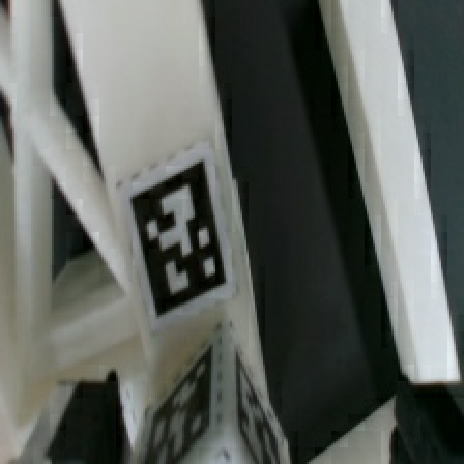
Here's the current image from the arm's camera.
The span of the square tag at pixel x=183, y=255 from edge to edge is 0.024 metres.
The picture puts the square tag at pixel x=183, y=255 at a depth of 0.087 metres.
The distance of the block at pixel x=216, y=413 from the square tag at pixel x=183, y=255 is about 0.028 metres.
